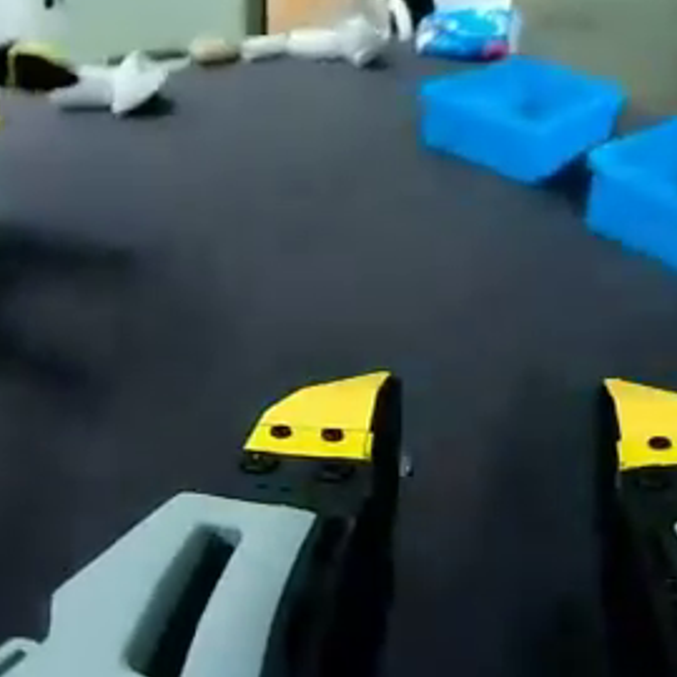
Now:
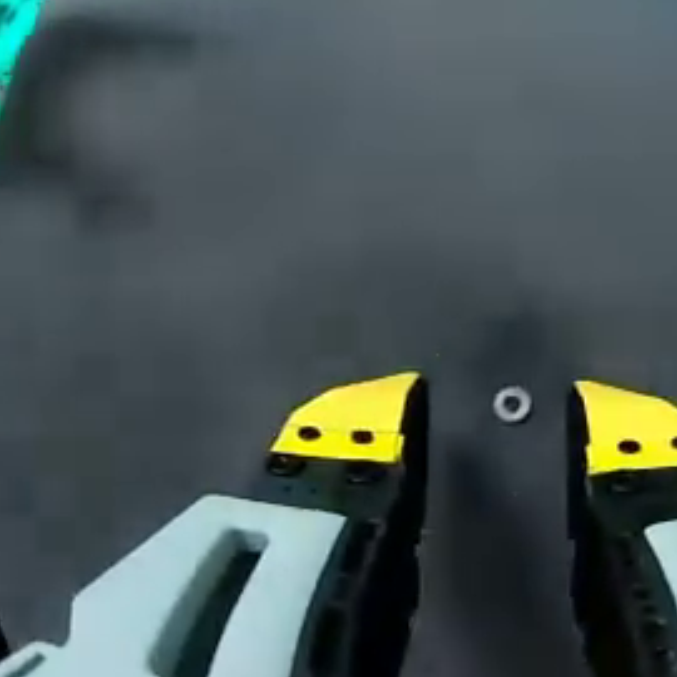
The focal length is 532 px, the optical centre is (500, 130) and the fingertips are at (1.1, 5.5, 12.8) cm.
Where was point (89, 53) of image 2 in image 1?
[17, 259]
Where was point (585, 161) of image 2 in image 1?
[426, 316]
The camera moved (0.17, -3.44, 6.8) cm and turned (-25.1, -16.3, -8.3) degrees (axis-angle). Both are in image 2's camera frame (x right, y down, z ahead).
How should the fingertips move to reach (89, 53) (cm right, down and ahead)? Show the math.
Same point in image 1: (17, 259)
Lens distortion: too large to triangulate
Estimated depth: about 22.0 cm
Right of the camera: about -22.1 cm
Down from the camera: about -4.1 cm
From the fingertips = (right, down, depth) - fingertips = (-22.1, -4.1, 22.0) - (1.1, 5.5, 12.8) = (-23.2, -9.6, 9.2) cm
Would closing now pinch that exact spot? no
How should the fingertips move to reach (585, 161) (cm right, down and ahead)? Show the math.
Same point in image 1: (426, 316)
Lens distortion: too large to triangulate
Estimated depth: about 19.6 cm
Right of the camera = (x - centre x) * depth / focal length = (585 - 500) * 19.6 / 532 = 3.1 cm
Down from the camera = (y - centre y) * depth / focal length = (161 - 130) * 19.6 / 532 = 1.1 cm
From the fingertips = (right, down, depth) - fingertips = (3.1, 1.1, 19.6) - (1.1, 5.5, 12.8) = (2.0, -4.4, 6.8) cm
Would closing now pinch that exact spot? no
